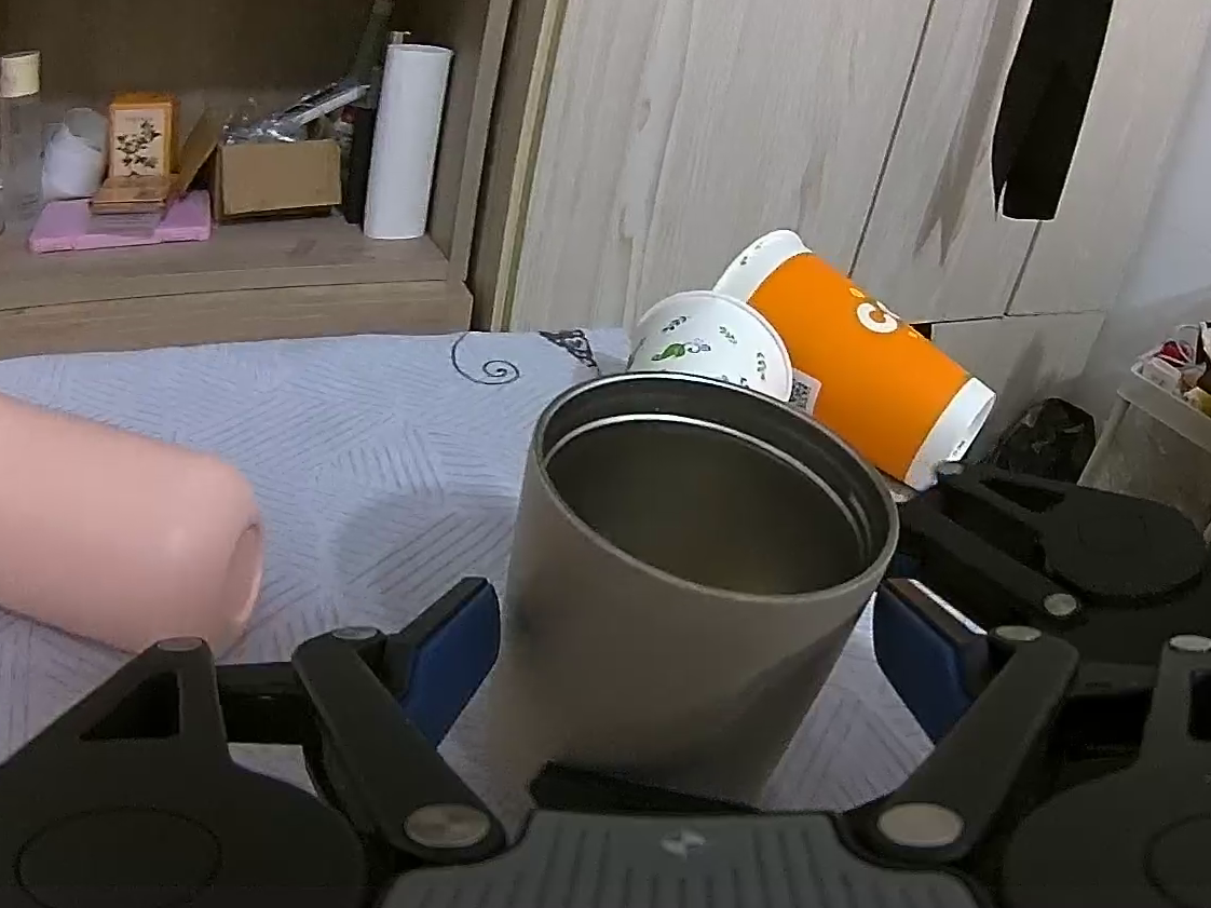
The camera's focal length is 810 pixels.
(1) Measured horizontally, which is nearer the right border of the photo: the taupe tumbler or the pink cup @ (107, 534)? Answer in JSON.
Solution: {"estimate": "the taupe tumbler"}
(2) If a sheet were pulled sideways across the picture so it covered the taupe tumbler before the pink cup @ (107, 534), which side would it come from, right or left? Answer in JSON.
Solution: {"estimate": "right"}
(3) Dragging both straight at the camera, does the orange cup @ (869, 374) reach it before the taupe tumbler? Answer in JSON.
Solution: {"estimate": "no"}
(4) On which side should I place a label so it sits over the orange cup @ (869, 374), right or left? Answer in JSON.
Solution: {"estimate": "right"}
(5) Turn the image a quarter turn counterclockwise. Which of the taupe tumbler or the orange cup @ (869, 374) would then be further right? Answer in JSON.
Solution: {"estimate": "the taupe tumbler"}
